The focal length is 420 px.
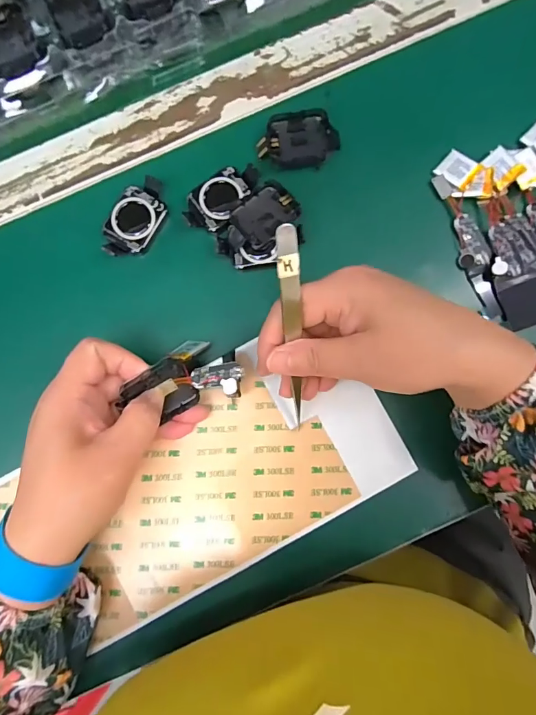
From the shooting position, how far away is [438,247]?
0.281 meters

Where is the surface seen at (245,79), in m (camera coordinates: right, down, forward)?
(-0.015, -0.192, 0.291)

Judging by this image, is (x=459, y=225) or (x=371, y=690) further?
(x=459, y=225)

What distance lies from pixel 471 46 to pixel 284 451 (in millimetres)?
307

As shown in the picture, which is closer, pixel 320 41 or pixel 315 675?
pixel 315 675

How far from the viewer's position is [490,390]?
203 mm

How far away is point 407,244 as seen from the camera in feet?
0.934

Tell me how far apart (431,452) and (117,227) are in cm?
25.0

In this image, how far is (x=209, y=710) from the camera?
0.177 meters

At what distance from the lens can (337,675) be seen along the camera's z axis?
177 mm

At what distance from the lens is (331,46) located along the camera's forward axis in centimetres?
29.1

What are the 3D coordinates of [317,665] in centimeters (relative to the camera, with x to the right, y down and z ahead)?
(2.2, 13.4, 18.2)

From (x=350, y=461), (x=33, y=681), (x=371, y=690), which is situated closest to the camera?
(x=371, y=690)

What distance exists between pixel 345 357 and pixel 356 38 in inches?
9.27

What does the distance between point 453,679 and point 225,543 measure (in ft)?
0.464

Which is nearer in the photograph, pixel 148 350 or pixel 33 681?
pixel 33 681

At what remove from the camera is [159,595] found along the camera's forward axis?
0.874ft

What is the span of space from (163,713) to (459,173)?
33.7 cm

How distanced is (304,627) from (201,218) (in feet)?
0.787

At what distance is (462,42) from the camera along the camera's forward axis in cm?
29.2

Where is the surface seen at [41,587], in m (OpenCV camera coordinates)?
(-0.111, 0.113, 0.206)

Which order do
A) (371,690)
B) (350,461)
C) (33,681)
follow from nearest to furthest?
(371,690) < (33,681) < (350,461)

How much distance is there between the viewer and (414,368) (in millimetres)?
205
